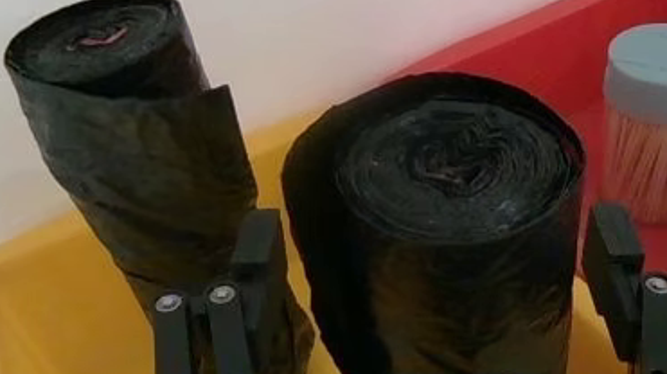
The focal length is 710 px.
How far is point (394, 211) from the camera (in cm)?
12.1
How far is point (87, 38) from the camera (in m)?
0.192
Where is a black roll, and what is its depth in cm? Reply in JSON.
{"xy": [434, 189], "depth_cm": 12.5}
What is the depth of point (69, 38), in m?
0.192
